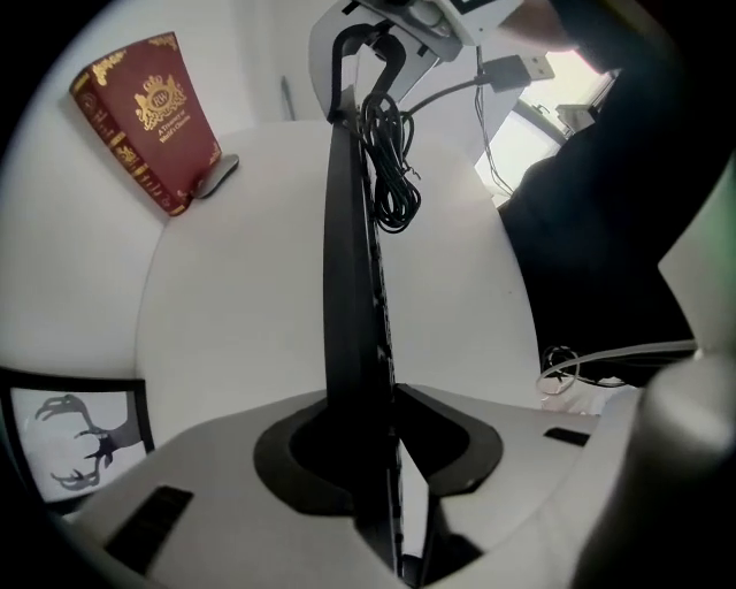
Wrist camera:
Looking through the camera, the point at (443, 318) is about 8in away.
Looking through the camera, the point at (262, 185) is about 9in away.
Looking through the camera, the point at (245, 152) is about 10in away.
Looking through the camera, the point at (449, 242) is about 9in away.
Looking through the camera, the point at (278, 178) is about 9in away.
